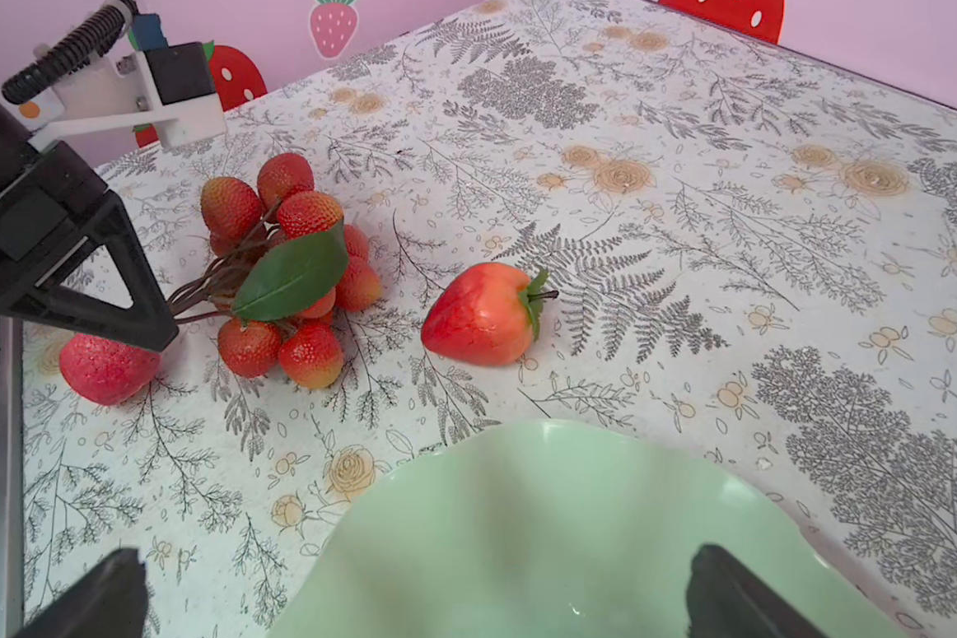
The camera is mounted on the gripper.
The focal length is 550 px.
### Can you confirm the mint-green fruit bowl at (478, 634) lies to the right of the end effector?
Yep

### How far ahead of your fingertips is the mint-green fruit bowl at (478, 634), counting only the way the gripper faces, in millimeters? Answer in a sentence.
Ignoring sideways offset, the mint-green fruit bowl at (478, 634) is ahead of the fingertips along the gripper's pointing direction by 82 mm.

